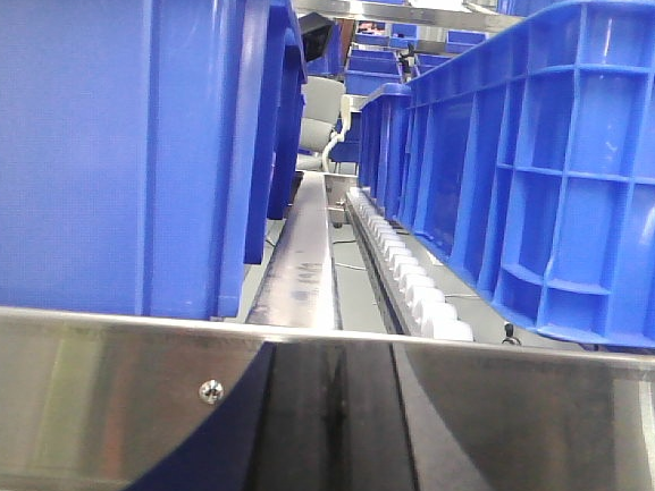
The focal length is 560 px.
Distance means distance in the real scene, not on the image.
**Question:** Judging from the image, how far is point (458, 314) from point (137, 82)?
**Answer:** 25.8cm

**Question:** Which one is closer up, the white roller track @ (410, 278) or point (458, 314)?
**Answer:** point (458, 314)

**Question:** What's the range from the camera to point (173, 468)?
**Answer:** 7.2cm

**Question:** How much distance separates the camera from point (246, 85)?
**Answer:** 23.7cm

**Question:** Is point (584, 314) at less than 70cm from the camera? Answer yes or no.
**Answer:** yes

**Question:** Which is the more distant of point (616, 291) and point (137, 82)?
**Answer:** point (616, 291)

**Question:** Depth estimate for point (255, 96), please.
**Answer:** 24.3cm

